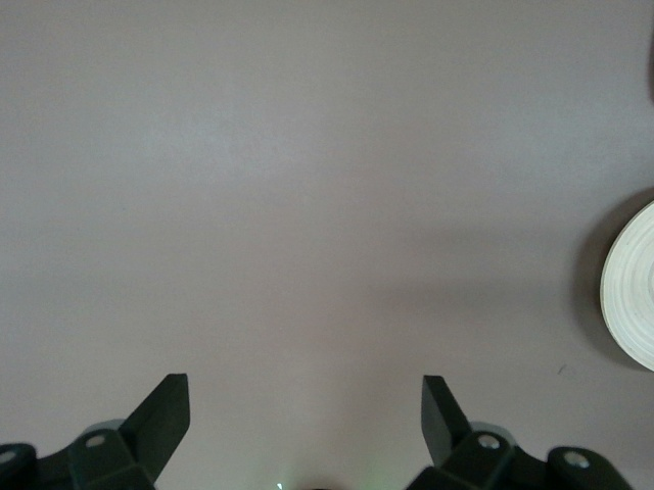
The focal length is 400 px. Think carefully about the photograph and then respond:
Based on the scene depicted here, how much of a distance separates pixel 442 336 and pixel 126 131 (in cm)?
59.4

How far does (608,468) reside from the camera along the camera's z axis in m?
0.094

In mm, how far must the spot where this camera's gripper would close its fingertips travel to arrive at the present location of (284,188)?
475

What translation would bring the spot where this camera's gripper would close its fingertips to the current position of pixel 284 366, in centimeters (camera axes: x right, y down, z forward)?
(-6.6, 13.4, 49.6)

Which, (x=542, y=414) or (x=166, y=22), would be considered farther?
(x=542, y=414)

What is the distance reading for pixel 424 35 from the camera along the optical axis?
565 millimetres

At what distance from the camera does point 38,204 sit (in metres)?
0.633

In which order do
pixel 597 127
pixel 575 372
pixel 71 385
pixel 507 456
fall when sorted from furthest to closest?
pixel 71 385 > pixel 575 372 > pixel 597 127 > pixel 507 456

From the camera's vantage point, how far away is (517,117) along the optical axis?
0.578 metres

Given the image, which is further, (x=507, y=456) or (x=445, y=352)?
(x=445, y=352)

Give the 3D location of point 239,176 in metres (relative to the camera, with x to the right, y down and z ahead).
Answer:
(-0.140, -0.113, 0.610)

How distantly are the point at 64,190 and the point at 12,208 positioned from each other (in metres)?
0.096

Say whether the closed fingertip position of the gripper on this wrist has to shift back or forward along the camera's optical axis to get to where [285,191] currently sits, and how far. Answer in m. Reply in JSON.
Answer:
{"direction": "forward", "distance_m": 0.446}

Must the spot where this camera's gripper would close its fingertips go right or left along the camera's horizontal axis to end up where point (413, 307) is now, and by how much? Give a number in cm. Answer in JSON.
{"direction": "right", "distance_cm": 14.3}

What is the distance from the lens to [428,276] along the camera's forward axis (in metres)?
0.623

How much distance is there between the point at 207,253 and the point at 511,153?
0.491m

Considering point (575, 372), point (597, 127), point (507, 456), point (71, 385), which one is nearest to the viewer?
point (507, 456)

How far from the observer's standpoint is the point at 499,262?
0.616 metres

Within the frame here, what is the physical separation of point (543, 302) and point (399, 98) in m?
0.389

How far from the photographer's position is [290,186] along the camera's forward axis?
60.8 centimetres

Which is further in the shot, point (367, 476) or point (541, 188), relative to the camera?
point (367, 476)

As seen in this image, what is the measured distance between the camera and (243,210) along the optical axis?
2.029ft

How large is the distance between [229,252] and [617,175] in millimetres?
603

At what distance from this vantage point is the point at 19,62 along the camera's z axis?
0.597 m

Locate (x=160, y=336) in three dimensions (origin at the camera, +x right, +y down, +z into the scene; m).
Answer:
(-0.284, 0.146, 0.661)

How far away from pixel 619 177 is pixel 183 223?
2.198 ft

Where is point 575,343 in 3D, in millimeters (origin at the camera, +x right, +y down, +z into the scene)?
(395, 152, 632)
